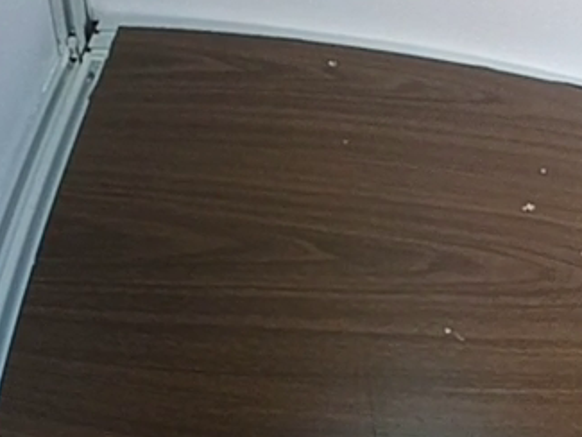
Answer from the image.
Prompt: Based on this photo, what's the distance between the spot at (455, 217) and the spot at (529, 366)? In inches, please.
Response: 4.9in

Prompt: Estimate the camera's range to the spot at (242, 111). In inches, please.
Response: 18.9in

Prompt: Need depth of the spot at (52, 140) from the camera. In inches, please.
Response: 17.5in

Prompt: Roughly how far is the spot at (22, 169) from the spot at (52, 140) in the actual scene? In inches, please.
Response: 1.3in

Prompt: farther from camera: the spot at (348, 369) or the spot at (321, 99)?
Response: The spot at (321, 99)

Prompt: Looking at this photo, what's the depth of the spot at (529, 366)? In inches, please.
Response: 14.5in

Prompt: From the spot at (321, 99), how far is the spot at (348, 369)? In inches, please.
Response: 9.4in

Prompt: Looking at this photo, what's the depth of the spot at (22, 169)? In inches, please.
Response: 17.1in

